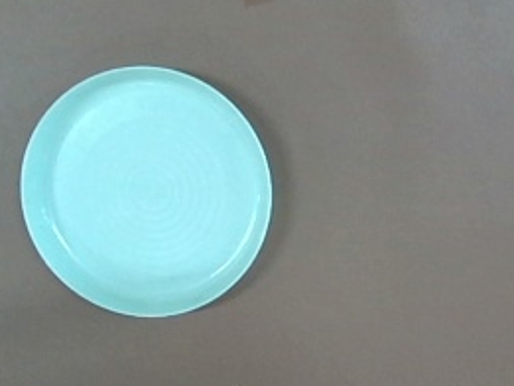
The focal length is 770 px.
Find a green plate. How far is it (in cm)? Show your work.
Position in the image: (146, 190)
Endpoints: (20, 191), (272, 191)
Span in pixels = 272 - 20 = 252 px
Actual span ~ 18.7 cm
Depth = focal length * actual span / span in pixels = 770 * 18.7 / 252 = 57.1 cm
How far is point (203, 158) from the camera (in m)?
0.57
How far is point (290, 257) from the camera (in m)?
0.58
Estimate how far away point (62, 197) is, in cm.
57.4
